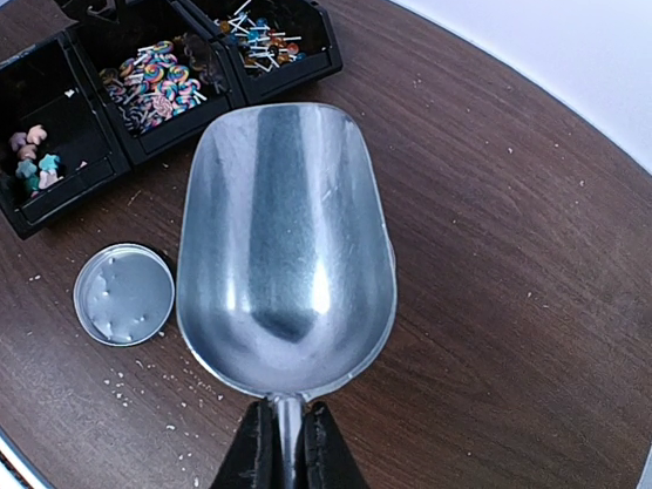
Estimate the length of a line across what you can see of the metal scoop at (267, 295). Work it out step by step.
Physical span ≈ 5.7 cm
Edges: (178, 295), (395, 295)
Span in pixels = 395 - 178 = 217 px
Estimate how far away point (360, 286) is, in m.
0.110
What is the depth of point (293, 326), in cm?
11.1
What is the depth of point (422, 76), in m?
0.454
